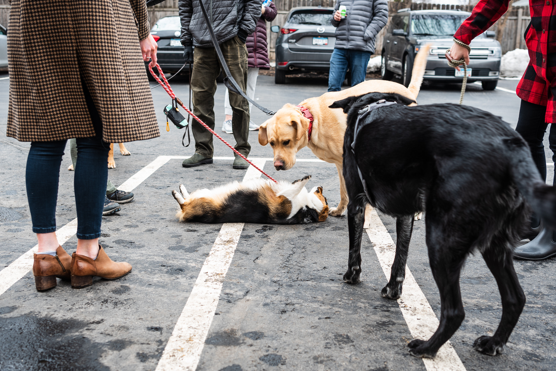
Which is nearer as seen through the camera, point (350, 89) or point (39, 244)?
point (39, 244)

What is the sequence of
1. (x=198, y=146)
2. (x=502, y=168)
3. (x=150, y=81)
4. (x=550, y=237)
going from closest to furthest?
1. (x=502, y=168)
2. (x=550, y=237)
3. (x=198, y=146)
4. (x=150, y=81)

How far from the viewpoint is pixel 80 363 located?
2029mm

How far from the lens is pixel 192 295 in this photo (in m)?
2.65

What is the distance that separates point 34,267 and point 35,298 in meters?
0.16

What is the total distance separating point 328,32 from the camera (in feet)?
41.0

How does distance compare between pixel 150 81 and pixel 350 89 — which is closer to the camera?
pixel 350 89

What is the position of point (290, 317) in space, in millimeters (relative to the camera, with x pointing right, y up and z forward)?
(61, -625, 2432)

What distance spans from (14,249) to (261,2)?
373 cm

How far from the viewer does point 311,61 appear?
12.8 metres

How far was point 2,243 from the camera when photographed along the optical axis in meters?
3.30

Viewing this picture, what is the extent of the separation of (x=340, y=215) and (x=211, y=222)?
105 cm

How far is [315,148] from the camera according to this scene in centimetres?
415

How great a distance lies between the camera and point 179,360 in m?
2.05

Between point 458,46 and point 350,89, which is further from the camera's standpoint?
point 350,89

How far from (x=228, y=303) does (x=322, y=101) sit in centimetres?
217

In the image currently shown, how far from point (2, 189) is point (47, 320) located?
261 cm

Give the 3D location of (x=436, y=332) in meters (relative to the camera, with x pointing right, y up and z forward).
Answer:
(0.65, -0.61, 2.10)

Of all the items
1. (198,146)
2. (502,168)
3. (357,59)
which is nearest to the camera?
(502,168)

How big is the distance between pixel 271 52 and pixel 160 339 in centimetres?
1977

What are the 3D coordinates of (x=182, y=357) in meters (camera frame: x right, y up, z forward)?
(-0.38, -0.70, 2.07)

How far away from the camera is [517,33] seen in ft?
67.5

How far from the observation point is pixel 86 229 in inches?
105
